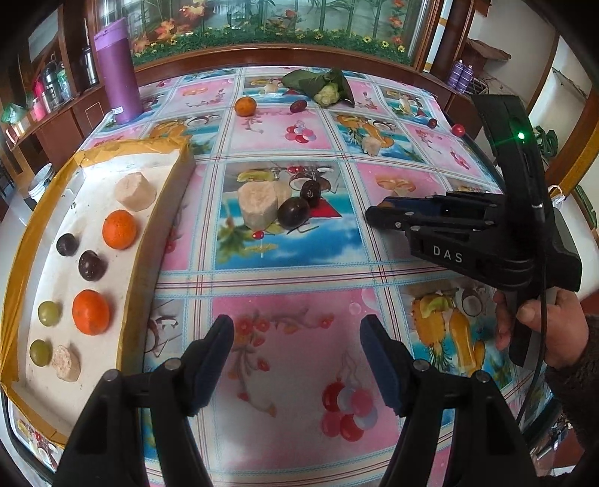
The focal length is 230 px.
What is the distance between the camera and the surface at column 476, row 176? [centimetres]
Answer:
about 28.6 centimetres
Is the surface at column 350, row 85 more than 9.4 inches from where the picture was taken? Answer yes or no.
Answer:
yes
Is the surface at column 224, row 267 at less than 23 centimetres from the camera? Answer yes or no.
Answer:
yes
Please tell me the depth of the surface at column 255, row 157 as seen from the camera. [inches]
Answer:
about 9.2 inches
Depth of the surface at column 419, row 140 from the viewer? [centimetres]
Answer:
about 30.7 centimetres
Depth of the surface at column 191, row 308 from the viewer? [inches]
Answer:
about 5.9 inches
